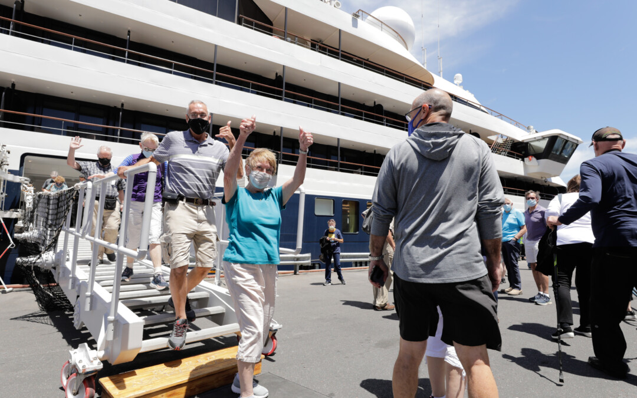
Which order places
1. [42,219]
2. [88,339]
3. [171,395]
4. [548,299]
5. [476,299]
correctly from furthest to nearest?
[548,299], [42,219], [88,339], [171,395], [476,299]

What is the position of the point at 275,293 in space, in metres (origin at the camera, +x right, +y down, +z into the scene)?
(-0.31, 0.68, 2.49)

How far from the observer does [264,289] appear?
7.73ft

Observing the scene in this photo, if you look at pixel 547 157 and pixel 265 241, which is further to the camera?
pixel 547 157

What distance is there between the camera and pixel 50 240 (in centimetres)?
422

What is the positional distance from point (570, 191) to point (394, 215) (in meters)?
3.50

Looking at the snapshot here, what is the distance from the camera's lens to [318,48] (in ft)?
51.9

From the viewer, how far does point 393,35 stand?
20.2 m

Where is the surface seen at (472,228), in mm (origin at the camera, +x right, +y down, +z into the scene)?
(765, 146, 1723)

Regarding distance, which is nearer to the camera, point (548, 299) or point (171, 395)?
point (171, 395)

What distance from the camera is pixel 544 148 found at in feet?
71.3

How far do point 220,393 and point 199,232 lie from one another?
122 centimetres

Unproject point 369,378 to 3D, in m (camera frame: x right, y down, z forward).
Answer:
(0.41, 1.45, 2.81)

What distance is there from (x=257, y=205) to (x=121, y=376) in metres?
1.46

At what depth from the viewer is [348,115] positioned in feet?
54.4

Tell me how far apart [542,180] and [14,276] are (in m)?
27.2

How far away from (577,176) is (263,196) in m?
3.84

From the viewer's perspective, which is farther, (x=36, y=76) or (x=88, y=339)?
(x=36, y=76)

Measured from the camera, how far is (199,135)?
9.80 ft

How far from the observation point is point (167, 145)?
2.91m

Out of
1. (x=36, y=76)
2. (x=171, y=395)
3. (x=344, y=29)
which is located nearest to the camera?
(x=171, y=395)

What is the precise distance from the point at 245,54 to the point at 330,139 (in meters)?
4.47

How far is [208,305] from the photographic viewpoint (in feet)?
12.0
